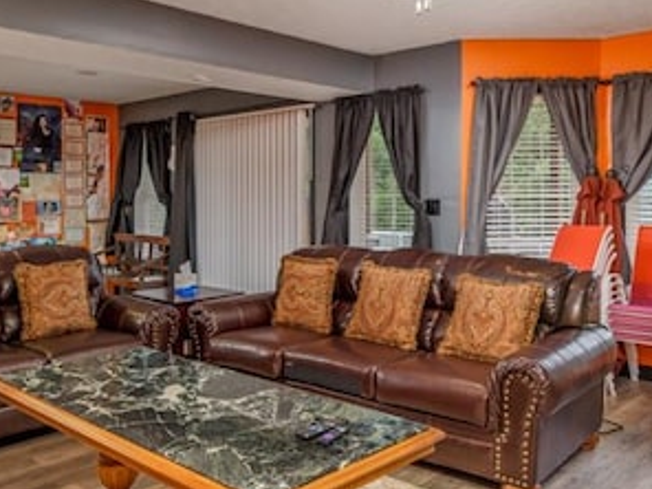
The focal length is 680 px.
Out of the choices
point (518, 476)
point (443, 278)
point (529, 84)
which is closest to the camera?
point (518, 476)

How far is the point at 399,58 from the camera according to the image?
5.36 m

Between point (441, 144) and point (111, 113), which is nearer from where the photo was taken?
point (441, 144)

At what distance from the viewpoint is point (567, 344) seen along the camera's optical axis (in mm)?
3308

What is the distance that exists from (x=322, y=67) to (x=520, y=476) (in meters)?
3.24

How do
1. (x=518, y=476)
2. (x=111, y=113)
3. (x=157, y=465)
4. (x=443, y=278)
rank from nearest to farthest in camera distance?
(x=157, y=465)
(x=518, y=476)
(x=443, y=278)
(x=111, y=113)

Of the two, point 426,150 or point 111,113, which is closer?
point 426,150

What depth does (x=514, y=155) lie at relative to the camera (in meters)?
5.10

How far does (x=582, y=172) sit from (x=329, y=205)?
1.98m

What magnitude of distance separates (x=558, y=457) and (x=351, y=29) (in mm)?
2973

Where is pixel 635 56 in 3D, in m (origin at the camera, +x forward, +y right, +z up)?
(4.84, 2.21, 1.36)

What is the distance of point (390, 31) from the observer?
470 centimetres

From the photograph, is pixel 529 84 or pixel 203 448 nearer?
pixel 203 448

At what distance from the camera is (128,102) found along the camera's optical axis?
7.48 metres

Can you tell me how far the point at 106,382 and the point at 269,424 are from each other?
2.68ft

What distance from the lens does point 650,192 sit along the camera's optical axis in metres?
4.90

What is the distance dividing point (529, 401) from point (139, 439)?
1.65m

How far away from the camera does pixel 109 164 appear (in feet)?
25.3

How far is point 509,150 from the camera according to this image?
16.2 feet

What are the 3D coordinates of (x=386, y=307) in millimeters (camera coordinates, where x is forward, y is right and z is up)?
(3984, 348, -356)

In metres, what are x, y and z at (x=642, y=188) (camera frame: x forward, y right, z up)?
(4.88, 2.25, 0.41)

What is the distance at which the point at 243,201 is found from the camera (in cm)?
653

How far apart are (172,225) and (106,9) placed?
354 centimetres
